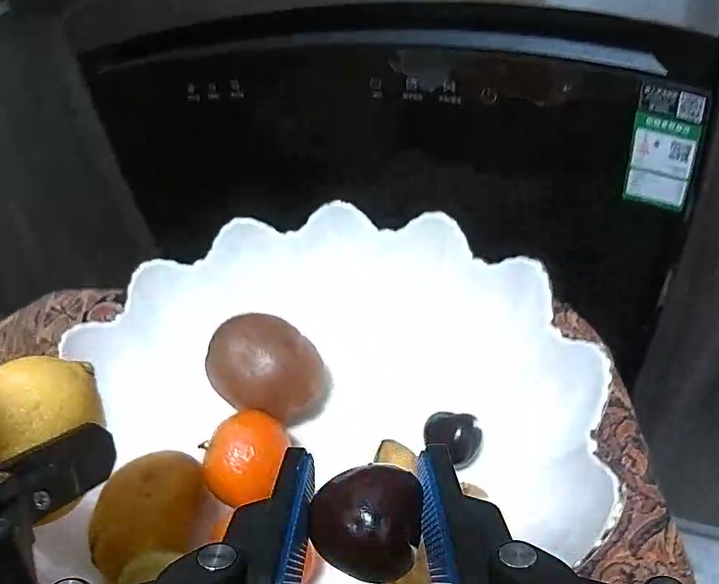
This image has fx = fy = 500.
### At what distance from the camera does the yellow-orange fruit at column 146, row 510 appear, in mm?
201 mm

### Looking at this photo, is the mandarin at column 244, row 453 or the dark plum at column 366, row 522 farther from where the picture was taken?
The mandarin

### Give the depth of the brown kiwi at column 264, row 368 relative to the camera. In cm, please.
24.0 cm

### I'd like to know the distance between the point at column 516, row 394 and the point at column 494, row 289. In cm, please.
5.4 cm

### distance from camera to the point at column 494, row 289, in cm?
24.8 cm

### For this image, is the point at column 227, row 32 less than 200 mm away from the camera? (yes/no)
No

